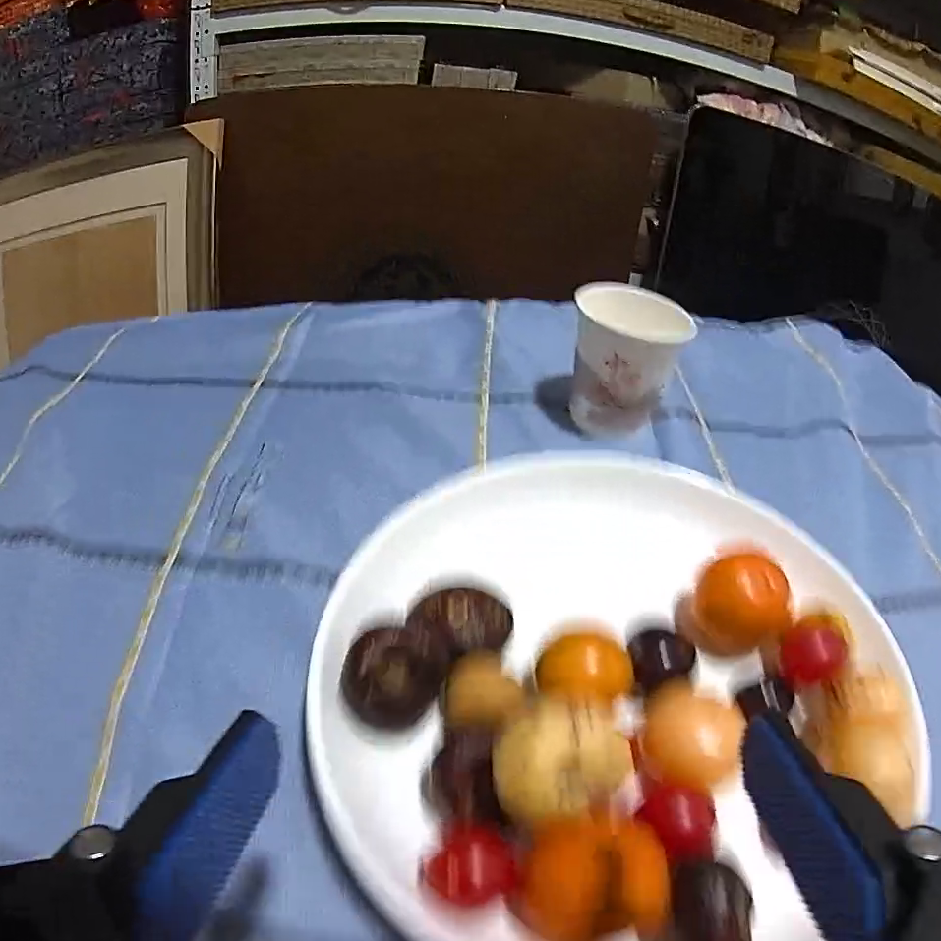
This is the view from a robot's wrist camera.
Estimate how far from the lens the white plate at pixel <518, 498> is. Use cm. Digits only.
28.5
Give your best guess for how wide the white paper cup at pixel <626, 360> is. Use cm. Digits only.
6.1
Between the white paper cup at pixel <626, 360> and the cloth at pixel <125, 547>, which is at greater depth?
white paper cup
